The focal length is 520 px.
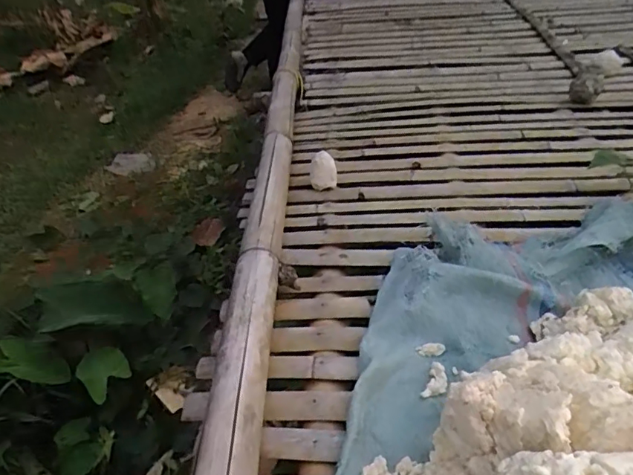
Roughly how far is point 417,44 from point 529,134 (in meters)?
0.775

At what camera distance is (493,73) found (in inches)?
64.25

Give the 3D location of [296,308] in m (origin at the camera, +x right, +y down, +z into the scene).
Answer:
(-0.032, 0.118, 0.868)

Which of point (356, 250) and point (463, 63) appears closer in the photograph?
point (356, 250)

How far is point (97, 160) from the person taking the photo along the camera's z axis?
2.484m

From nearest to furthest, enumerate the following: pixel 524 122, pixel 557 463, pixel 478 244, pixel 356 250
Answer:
pixel 557 463 < pixel 478 244 < pixel 356 250 < pixel 524 122

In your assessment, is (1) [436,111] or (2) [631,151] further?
(1) [436,111]

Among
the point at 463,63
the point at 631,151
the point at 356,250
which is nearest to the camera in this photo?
the point at 356,250

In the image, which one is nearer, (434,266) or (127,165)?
(434,266)

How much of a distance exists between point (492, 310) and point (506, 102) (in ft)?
2.989

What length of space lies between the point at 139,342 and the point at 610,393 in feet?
4.488

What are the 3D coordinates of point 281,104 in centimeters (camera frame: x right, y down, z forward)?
(-9.8, -37.2, 146.6)

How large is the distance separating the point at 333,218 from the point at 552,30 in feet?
4.228

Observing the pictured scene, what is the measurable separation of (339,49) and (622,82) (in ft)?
3.384

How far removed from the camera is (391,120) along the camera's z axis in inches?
56.78

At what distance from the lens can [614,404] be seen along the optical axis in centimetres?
46.2

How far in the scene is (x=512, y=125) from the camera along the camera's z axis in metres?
1.354

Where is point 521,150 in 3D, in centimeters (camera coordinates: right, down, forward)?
(49.5, -20.9, 124.4)

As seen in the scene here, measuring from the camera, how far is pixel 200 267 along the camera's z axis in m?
1.853

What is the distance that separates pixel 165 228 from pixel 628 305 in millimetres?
1652

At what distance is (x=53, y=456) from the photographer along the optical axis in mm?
1541

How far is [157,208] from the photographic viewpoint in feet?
7.152

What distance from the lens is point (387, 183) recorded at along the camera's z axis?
1.169 metres
